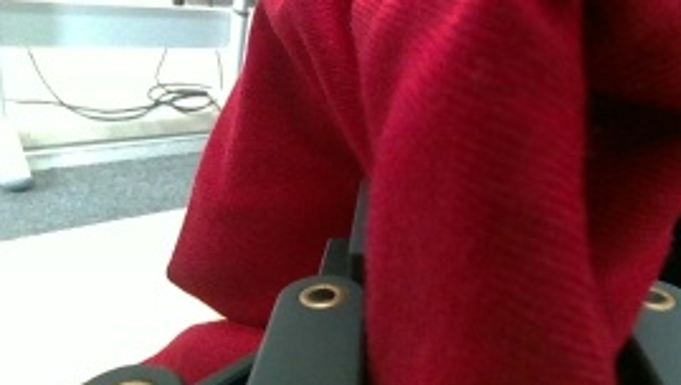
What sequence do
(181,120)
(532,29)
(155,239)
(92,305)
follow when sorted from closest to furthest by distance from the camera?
(532,29), (92,305), (155,239), (181,120)

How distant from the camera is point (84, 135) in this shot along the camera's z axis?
6.336 feet

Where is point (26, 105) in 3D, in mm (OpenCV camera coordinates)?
(-1063, -302, 2008)

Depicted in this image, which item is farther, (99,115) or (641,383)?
(99,115)

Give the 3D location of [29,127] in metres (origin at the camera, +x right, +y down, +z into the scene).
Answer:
(-0.996, -0.211, 1.898)

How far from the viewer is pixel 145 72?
2.398m

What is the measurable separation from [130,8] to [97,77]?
1.659 feet

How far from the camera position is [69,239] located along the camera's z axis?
1.608ft

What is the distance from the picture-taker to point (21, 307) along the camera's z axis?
424 mm

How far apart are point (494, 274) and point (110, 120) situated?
2.166 m

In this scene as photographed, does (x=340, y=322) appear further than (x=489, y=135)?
Yes

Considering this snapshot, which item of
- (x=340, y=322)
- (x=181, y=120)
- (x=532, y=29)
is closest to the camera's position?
(x=532, y=29)

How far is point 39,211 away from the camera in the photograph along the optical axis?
155.3 centimetres

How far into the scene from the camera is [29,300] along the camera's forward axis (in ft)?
1.413

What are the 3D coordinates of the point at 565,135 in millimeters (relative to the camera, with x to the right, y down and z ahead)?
(21, -5, 50)

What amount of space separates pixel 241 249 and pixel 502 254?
104 millimetres

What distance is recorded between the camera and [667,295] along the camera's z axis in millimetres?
74

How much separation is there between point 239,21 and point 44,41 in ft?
2.007

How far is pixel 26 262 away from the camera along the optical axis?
18.15 inches

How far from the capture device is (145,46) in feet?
6.383

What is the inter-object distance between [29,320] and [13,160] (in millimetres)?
1433

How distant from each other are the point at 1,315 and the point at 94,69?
83.34 inches

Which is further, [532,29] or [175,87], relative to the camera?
[175,87]
